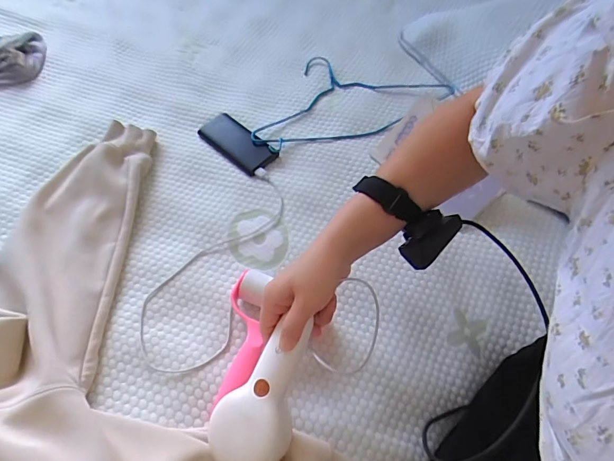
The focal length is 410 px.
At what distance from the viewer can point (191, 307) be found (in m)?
0.558

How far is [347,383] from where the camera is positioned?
509 mm

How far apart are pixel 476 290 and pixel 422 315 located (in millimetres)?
92

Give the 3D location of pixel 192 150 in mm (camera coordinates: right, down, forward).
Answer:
(-200, -141, 722)

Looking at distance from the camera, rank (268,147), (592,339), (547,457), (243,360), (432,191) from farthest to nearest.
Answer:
1. (268,147)
2. (243,360)
3. (432,191)
4. (547,457)
5. (592,339)

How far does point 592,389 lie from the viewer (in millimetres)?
240

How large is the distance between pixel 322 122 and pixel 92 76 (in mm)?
471

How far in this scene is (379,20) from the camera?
0.893m

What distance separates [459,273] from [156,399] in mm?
435

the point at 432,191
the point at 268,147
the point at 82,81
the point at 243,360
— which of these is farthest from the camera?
the point at 82,81

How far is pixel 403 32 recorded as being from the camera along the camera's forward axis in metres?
0.865

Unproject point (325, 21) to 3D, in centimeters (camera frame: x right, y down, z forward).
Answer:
(4.1, -45.8, 90.4)

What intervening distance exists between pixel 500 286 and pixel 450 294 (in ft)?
0.255

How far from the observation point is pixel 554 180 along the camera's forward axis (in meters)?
0.289

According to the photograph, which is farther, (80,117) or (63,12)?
(63,12)

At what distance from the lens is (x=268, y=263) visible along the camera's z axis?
1.963 feet

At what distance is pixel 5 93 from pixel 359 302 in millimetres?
774

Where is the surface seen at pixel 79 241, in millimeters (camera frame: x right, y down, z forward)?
(-326, 16, 591)

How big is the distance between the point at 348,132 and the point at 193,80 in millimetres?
334

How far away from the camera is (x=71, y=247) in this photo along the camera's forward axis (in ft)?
1.913

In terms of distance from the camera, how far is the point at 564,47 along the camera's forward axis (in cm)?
27.5

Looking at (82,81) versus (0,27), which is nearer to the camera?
(82,81)

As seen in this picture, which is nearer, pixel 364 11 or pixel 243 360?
pixel 243 360
